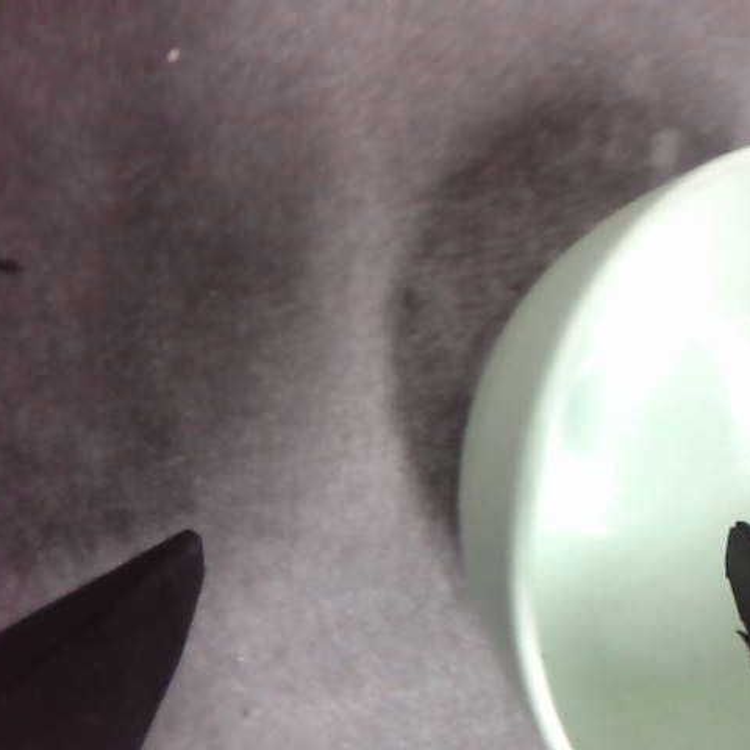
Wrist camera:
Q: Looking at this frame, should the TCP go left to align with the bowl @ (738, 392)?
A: no
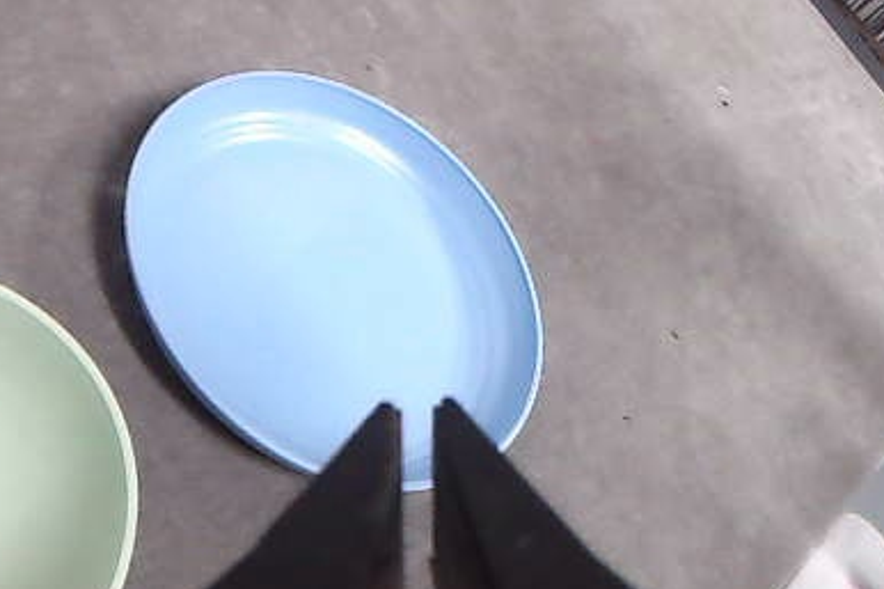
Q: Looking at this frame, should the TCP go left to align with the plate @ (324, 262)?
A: yes
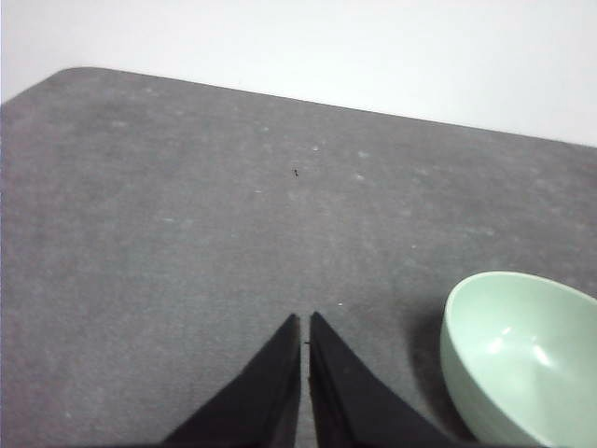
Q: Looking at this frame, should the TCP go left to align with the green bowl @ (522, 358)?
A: no
